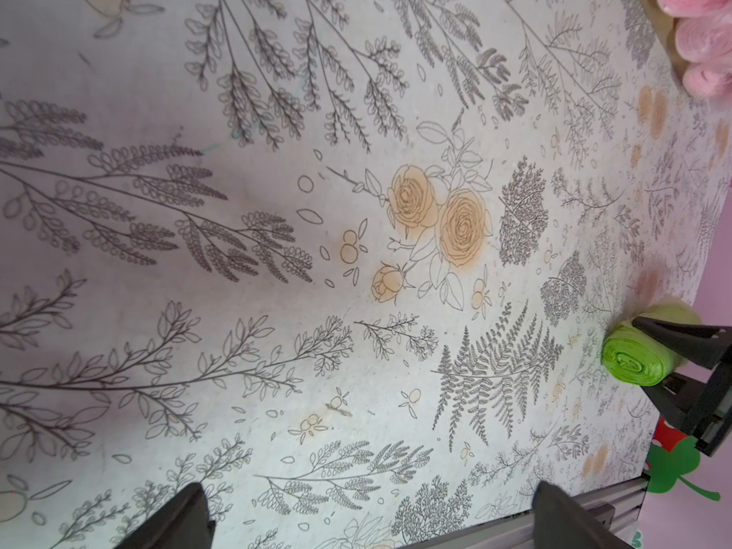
- how far to the pink roll @ x=709, y=35 from the fingertips
Reply in plain English.
- I estimate 401 millimetres.
- Along the approach vector, what's the offset from the TCP to the green roll @ x=637, y=360? Reply in plain English.
- About 207 millimetres.
- Is the green roll @ x=637, y=360 right of the gripper or left of it? Reply in plain English.
- Hmm, right.
